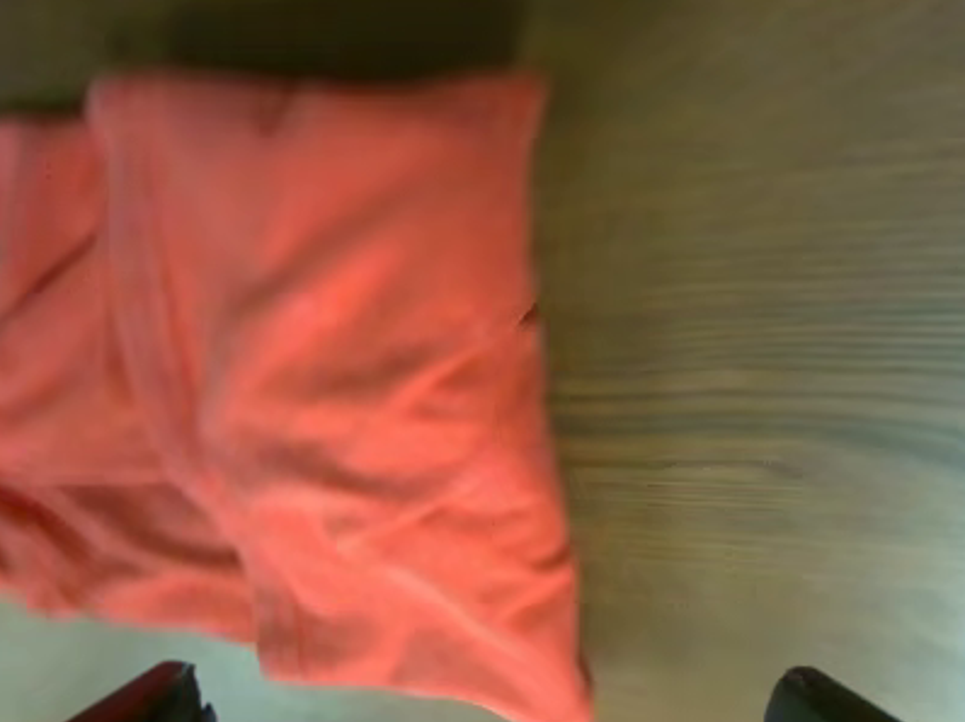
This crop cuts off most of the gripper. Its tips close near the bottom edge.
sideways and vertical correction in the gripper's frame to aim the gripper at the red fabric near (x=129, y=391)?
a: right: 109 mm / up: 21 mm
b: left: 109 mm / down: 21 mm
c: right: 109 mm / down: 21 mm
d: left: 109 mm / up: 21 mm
b
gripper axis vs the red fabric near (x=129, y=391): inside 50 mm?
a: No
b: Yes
a
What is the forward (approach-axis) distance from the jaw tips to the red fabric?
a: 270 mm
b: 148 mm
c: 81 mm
b
